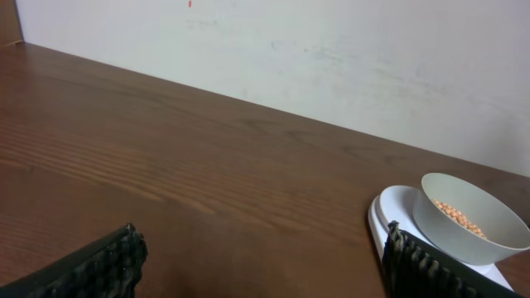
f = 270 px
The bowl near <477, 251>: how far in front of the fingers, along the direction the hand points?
12.4 cm.
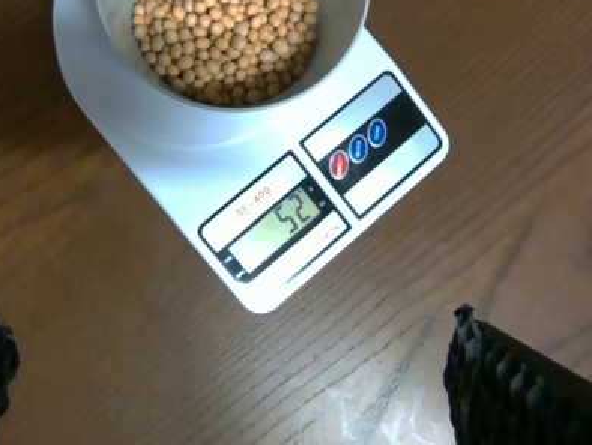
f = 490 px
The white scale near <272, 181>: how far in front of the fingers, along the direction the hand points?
16.6 cm.
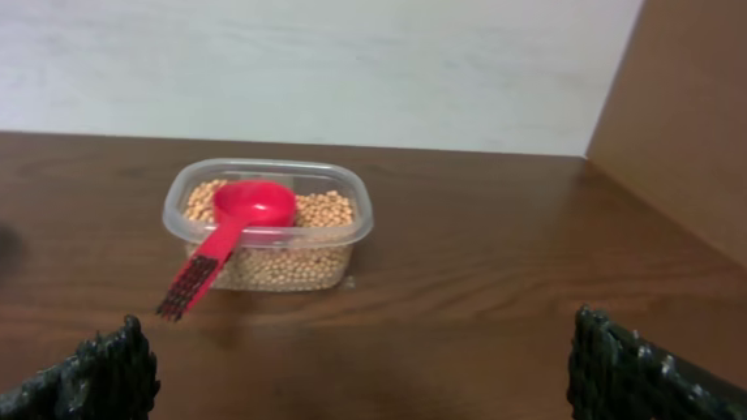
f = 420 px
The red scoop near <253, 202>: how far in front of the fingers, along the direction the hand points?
24.2 cm.
